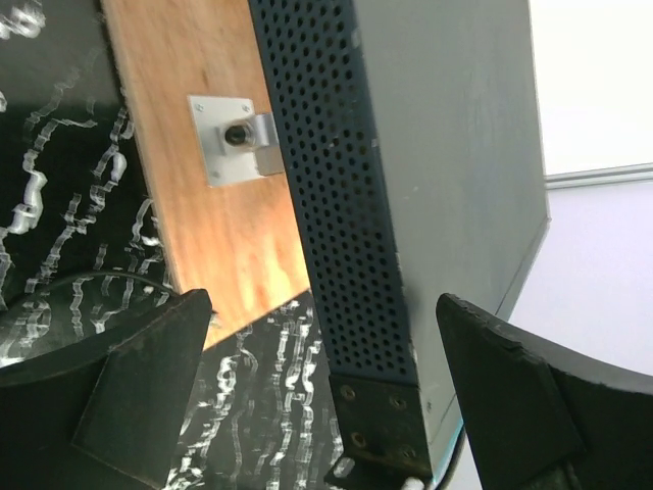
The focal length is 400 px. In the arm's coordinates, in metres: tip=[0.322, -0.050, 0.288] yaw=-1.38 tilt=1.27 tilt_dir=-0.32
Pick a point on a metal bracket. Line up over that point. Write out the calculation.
Metal bracket: pixel (239, 140)
Going straight down, the gripper lands at: (10, 293)
Offset right in the picture ~ 0.178 m
Offset up in the picture ~ 0.170 m
Picture right, in the arm's axes = (cos(yaw), sin(yaw)) = (cos(-1.38), sin(-1.38)) = (0.190, -0.982)
Picture up, in the arm's axes = (-sin(yaw), cos(yaw)) = (0.982, 0.190)
Move = offset right * picture right + offset up * picture up = 0.178 * (0.190, -0.982) + 0.170 * (0.982, 0.190) = (0.201, -0.142) m
Goal = tip + move = (0.322, -0.050) + (0.201, -0.142) = (0.523, -0.192) m
Length of the move = sqrt(0.201**2 + (-0.142)**2) = 0.246 m
Lined up already (within 0.02 m)? 0.246 >= 0.02, so no
